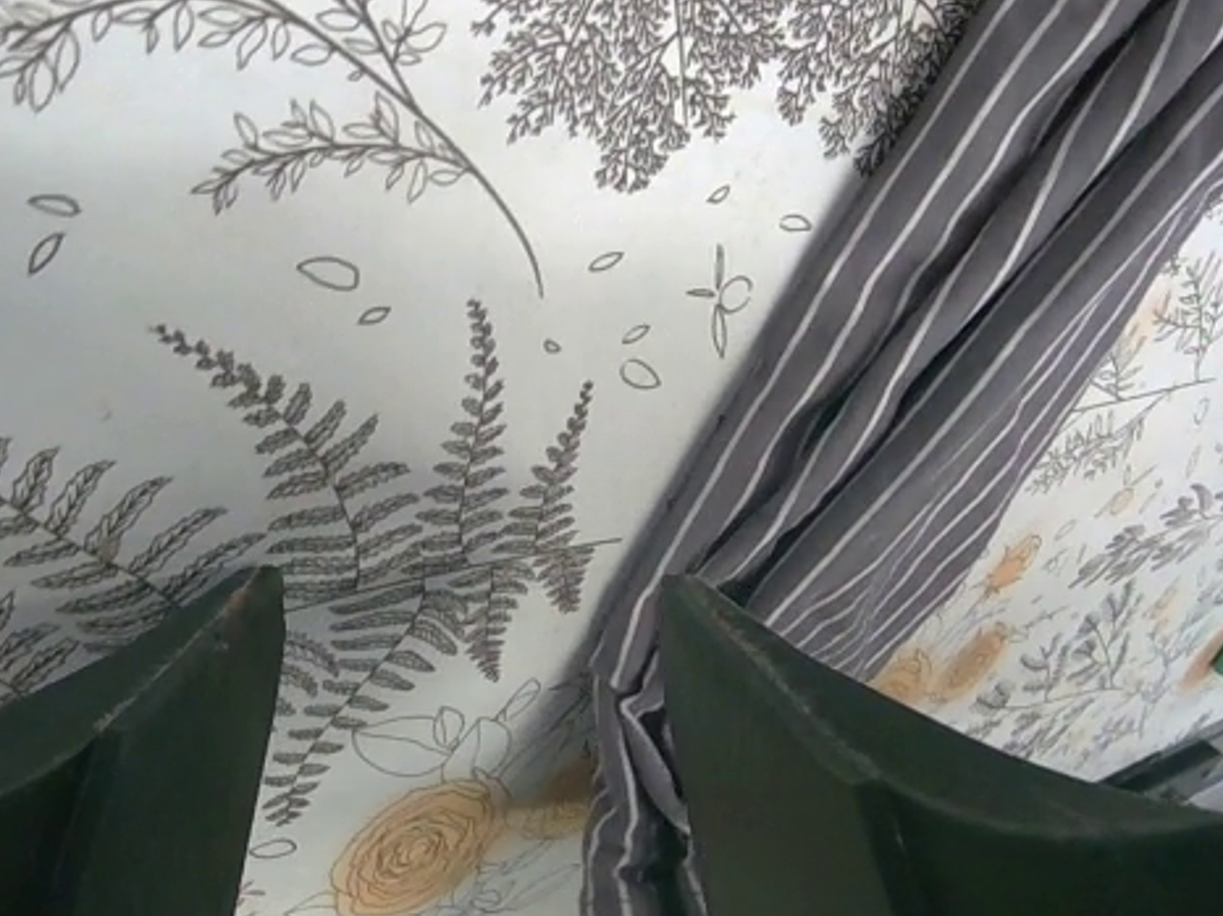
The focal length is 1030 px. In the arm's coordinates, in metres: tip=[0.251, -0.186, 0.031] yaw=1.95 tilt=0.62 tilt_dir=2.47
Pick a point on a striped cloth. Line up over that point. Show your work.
Striped cloth: pixel (1158, 35)
Where the gripper would land: (413, 537)
Gap right in the image ≈ 0.114 m
Gap up in the image ≈ 0.068 m
Image right, in the arm's axes = (cos(yaw), sin(yaw)) = (cos(1.95), sin(1.95)) = (-0.370, 0.929)
Image up, in the arm's axes = (-sin(yaw), cos(yaw)) = (-0.929, -0.370)
Move = gap right · image right + gap up · image up = 0.114 · (-0.370, 0.929) + 0.068 · (-0.929, -0.370) = (-0.105, 0.081) m
New position = tip + move = (0.251, -0.186) + (-0.105, 0.081) = (0.146, -0.105) m
Length of the move = √((-0.105)² + 0.081²) = 0.133 m
Lined up already (within 0.02 m)? 0.133 ≥ 0.02, so no
